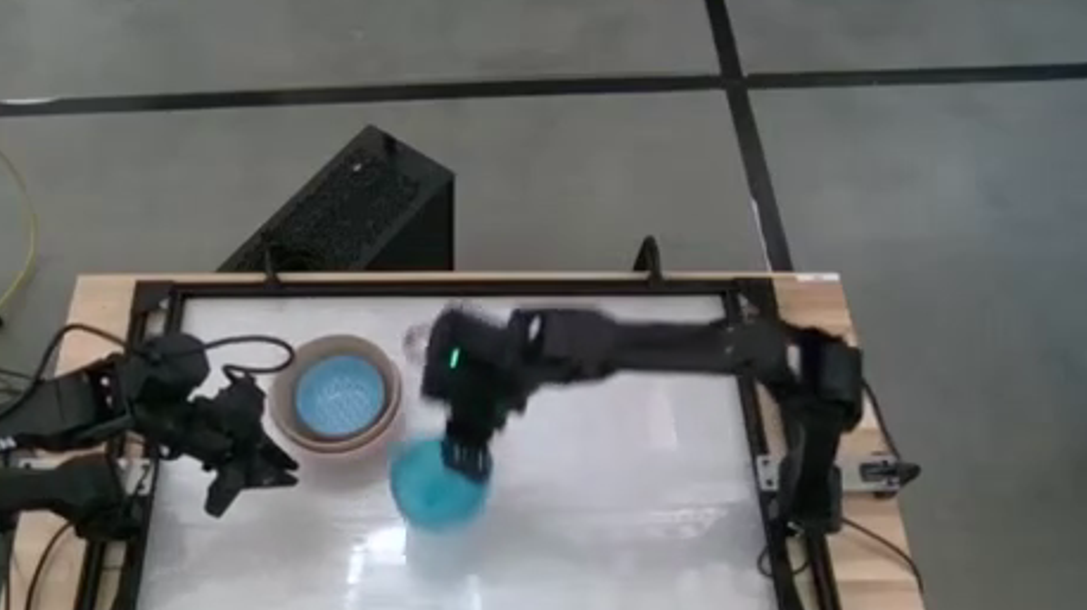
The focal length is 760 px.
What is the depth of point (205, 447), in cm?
83.3
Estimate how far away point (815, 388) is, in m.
0.692
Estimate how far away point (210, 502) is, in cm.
79.3
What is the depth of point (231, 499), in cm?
79.5
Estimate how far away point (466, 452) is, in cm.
82.3
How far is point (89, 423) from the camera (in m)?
0.753
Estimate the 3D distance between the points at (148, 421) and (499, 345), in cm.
38.2
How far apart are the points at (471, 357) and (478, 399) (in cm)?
8.2
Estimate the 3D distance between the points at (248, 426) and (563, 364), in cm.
38.8
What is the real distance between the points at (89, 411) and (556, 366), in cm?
46.5
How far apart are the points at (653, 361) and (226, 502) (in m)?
0.457
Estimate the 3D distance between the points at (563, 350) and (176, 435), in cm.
42.5
